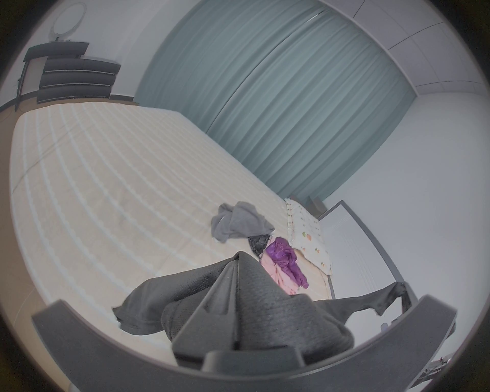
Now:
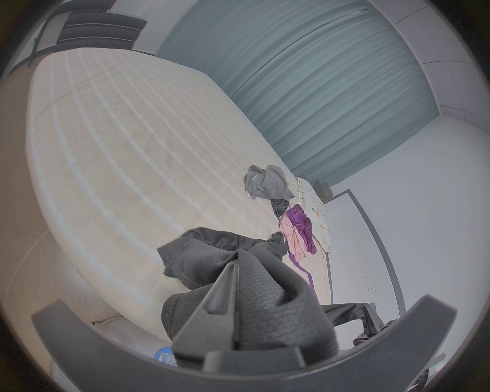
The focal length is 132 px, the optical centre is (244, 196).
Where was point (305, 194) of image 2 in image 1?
[294, 217]
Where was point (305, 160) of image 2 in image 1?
[292, 179]
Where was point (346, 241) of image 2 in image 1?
[347, 259]
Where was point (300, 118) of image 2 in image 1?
[278, 138]
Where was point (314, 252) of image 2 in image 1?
[306, 286]
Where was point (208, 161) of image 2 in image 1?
[166, 213]
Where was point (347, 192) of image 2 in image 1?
[341, 203]
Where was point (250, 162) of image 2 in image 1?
[222, 200]
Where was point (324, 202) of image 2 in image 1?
[319, 219]
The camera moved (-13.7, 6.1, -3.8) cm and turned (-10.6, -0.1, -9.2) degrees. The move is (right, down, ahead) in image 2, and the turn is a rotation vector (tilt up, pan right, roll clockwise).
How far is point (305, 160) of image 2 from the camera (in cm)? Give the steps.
Same point in image 1: (292, 179)
Lens distortion: too large to triangulate
Depth ~ 155.4 cm
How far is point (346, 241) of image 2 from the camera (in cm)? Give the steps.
Same point in image 1: (347, 259)
Lens distortion: too large to triangulate
Depth ~ 87.2 cm
